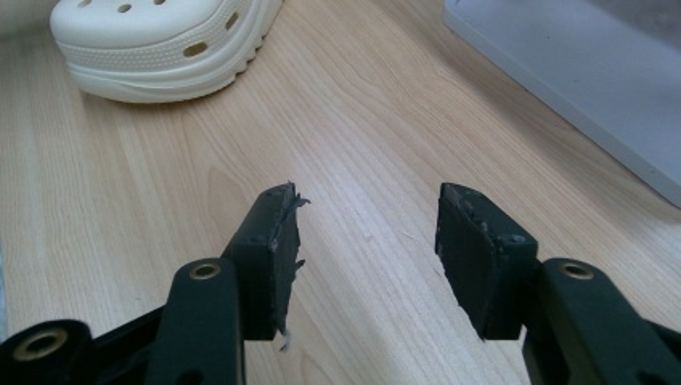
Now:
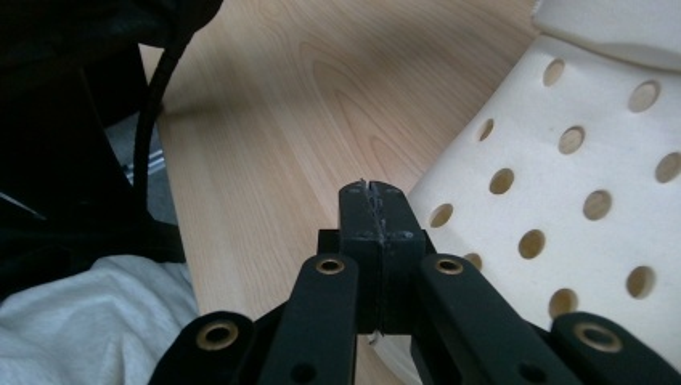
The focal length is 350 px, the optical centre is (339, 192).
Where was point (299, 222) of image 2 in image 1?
[107, 177]
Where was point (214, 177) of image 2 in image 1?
[38, 139]
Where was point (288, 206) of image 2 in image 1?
[100, 164]
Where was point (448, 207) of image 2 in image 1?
moved
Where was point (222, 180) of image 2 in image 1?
[45, 142]
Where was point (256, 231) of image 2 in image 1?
[67, 185]
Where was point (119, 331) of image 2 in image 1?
out of view
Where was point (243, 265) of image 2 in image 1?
[50, 212]
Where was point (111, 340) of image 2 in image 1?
out of view
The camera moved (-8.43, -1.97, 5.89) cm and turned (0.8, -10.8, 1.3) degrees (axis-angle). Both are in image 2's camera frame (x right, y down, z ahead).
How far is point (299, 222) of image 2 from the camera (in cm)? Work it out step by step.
In image 1: (107, 177)
Lens distortion: small
Corrected for the turn = (107, 177) rotated by (-0.8, 10.8, -1.3) degrees = (192, 187)
Disparity in x = 192 − 299 = -107 px
Pixels from centre = 192 − 339 = -147 px
Depth = (focal length × move right − pixels from centre × move ahead) / disparity = (350 × (-8.43) − (-147) × 5.89) / (-107) = (-2950.5 − (-865.83)) / (-107) = -2084.67 / (-107) = 19.5 cm
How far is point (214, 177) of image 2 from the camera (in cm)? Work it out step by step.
In image 1: (38, 139)
Lens distortion: small
Corrected for the turn = (38, 139) rotated by (-0.8, 10.8, -1.3) degrees = (137, 156)
Disparity in x = 137 − 214 = -77 px
Pixels from centre = 137 − 339 = -202 px
Depth = (focal length × move right − pixels from centre × move ahead) / disparity = (350 × (-8.43) − (-202) × 5.89) / (-77) = (-2950.5 − (-1189.78)) / (-77) = -1760.72 / (-77) = 22.9 cm
